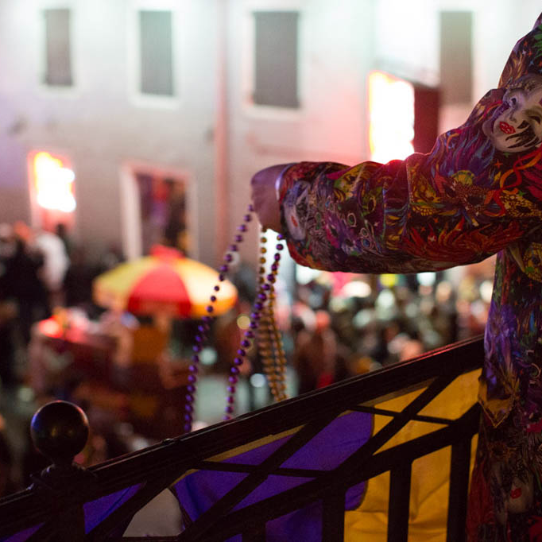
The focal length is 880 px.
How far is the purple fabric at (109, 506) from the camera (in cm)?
132.5
